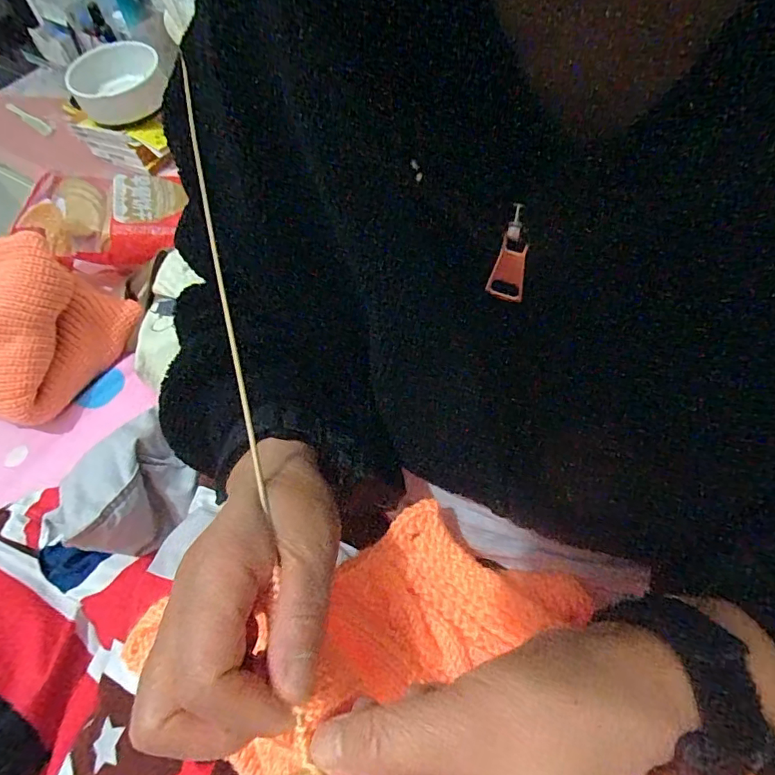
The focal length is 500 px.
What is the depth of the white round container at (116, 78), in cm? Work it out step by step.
Edge pixels: (64, 82), (166, 82)
Physical size ~ 17.3 cm
Apparent size = 166 - 64 = 102 px
Depth = focal length * physical size / apparent size = 500 * 17.3 / 102 = 84.8 cm
